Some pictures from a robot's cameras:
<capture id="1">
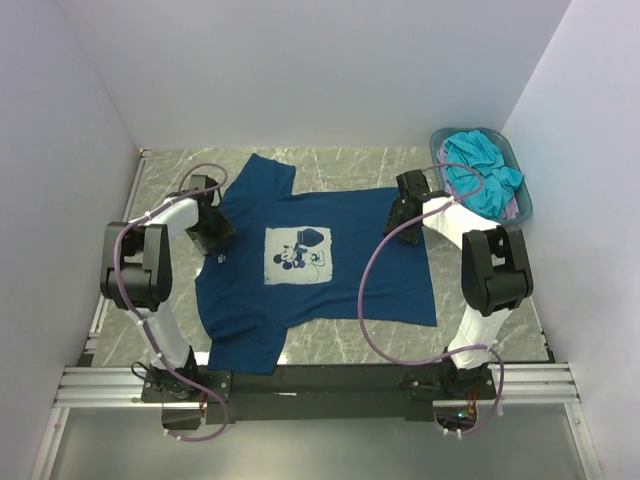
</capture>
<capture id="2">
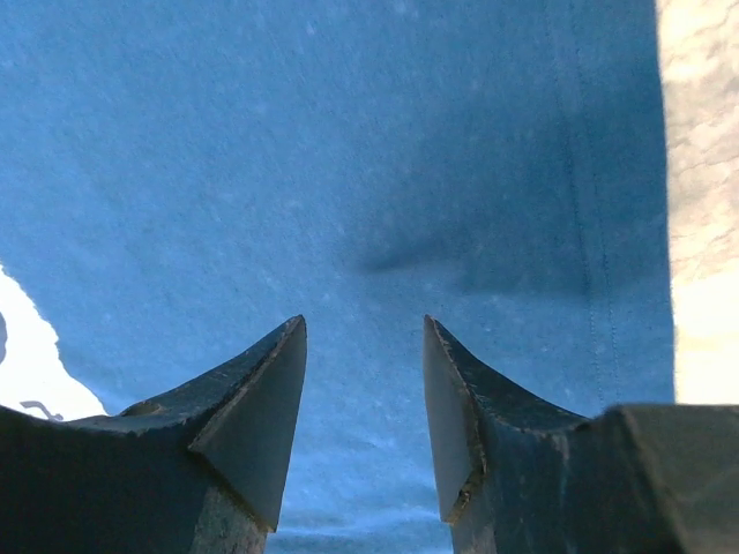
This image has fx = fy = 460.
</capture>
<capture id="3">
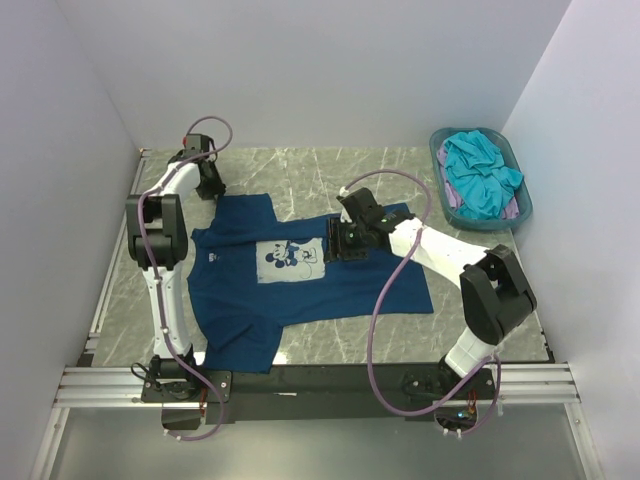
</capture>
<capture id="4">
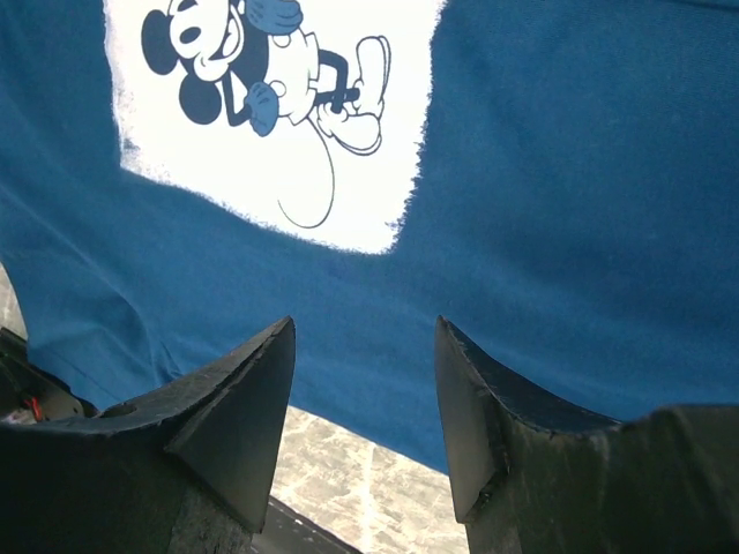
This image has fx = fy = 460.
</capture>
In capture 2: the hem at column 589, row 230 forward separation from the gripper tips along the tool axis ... 25 mm.
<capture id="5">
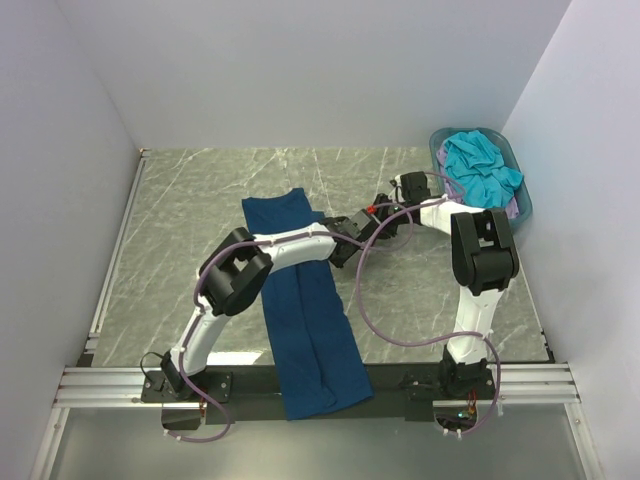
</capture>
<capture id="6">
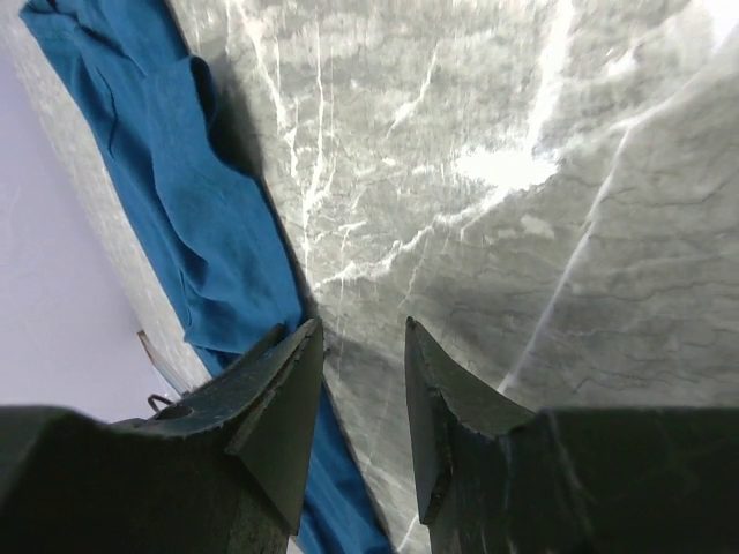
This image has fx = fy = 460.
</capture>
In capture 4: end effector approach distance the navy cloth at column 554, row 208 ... 56 mm.
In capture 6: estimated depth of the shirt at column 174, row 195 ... 226 mm.
